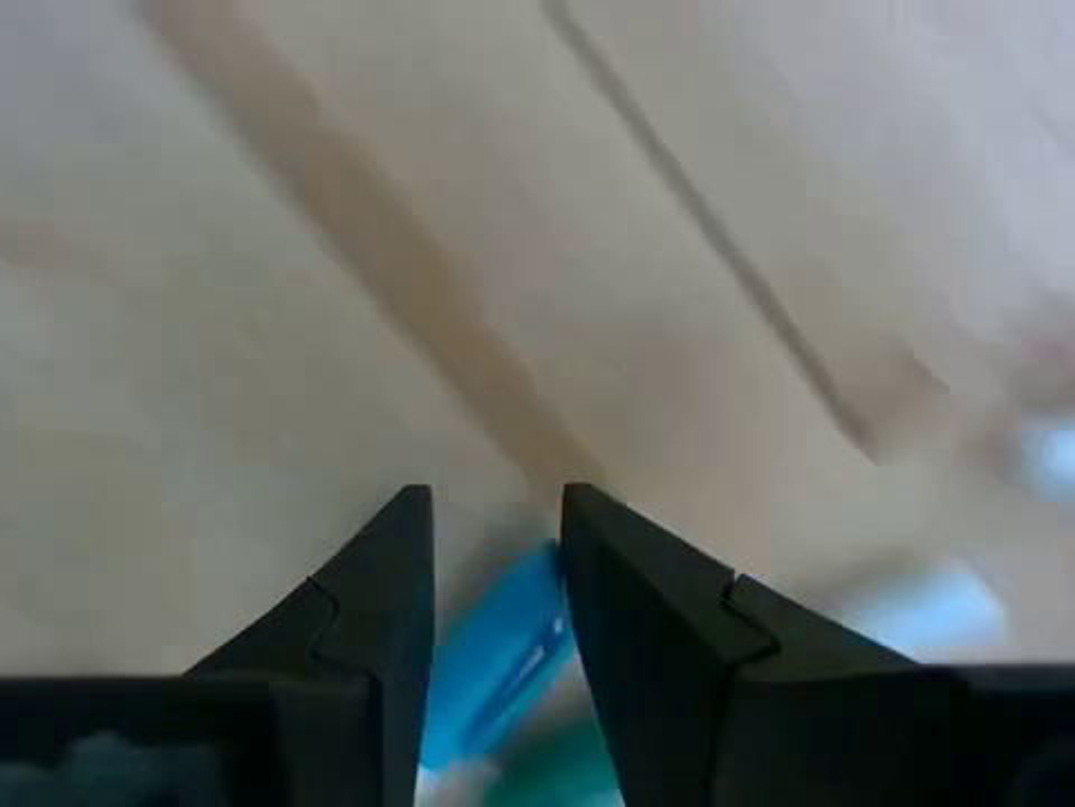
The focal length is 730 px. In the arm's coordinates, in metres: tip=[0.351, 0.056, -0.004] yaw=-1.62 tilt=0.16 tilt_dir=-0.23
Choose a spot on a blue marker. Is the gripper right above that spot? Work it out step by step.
Blue marker: at (493, 651)
Going straight down, the gripper lands at: (510, 511)
Gap right in the image ≈ -0.003 m
Gap up in the image ≈ -0.021 m
Image right, in the arm's axes = (cos(yaw), sin(yaw)) = (cos(-1.62), sin(-1.62)) = (-0.049, -0.999)
Image up, in the arm's axes = (-sin(yaw), cos(yaw)) = (0.999, -0.049)
Move = gap right · image right + gap up · image up = -0.003 · (-0.049, -0.999) + (-0.021) · (0.999, -0.049) = (-0.021, 0.004) m
Goal = tip + move = (0.351, 0.056) + (-0.021, 0.004) = (0.330, 0.060) m
Distance to move = √((-0.021)² + 0.004²) = 0.021 m
Lined up (within 0.02 m)? 0.021 ≥ 0.02, so no
